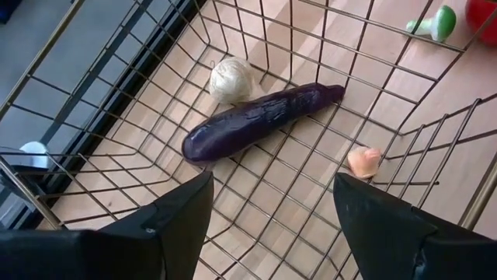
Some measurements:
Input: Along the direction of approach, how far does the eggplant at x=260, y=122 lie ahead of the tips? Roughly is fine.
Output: 12 centimetres
